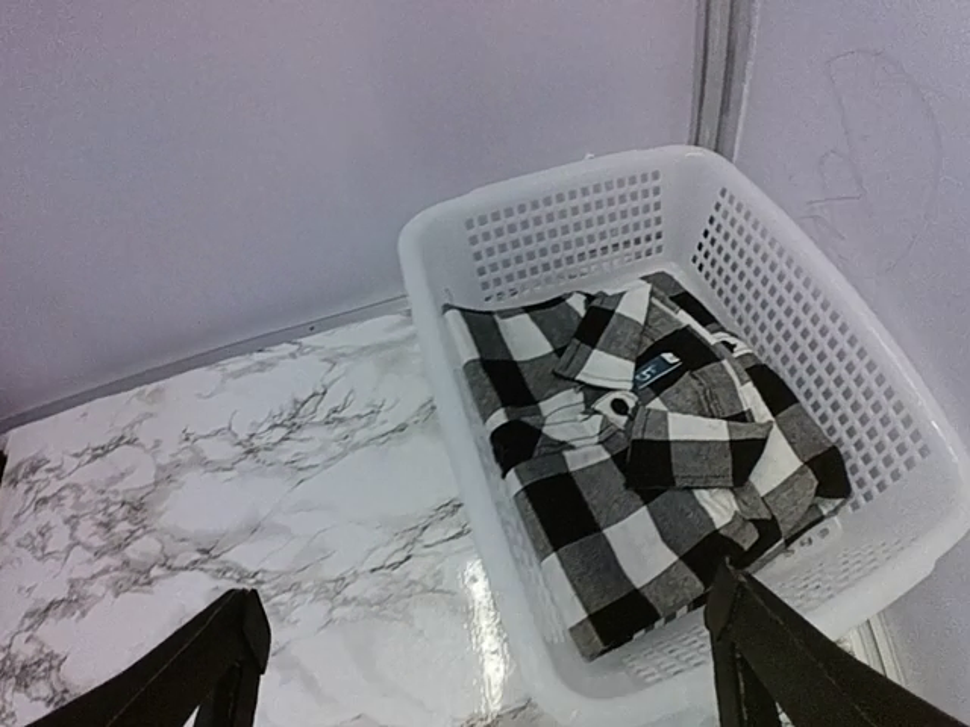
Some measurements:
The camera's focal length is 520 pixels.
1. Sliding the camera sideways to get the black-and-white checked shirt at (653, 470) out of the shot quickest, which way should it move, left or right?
left
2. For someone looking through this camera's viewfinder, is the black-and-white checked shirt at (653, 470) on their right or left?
right
